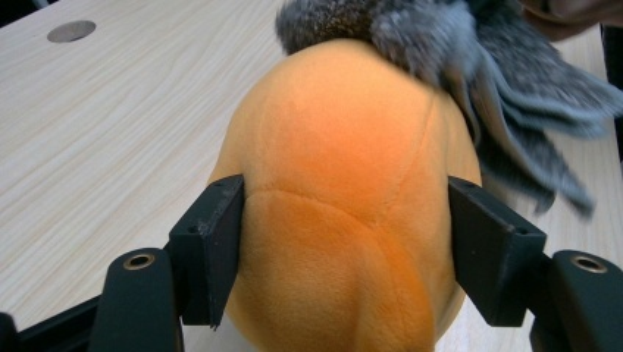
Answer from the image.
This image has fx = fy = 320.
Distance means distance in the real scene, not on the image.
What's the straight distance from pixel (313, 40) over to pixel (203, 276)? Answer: 3.8 in
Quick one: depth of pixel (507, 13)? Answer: 5.3 in
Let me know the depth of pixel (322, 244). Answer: 3.1 in
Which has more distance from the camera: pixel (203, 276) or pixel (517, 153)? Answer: pixel (517, 153)
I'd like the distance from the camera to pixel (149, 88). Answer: 11.1 in
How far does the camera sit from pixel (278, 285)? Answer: 3.2 in
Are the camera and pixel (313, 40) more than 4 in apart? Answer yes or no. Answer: yes
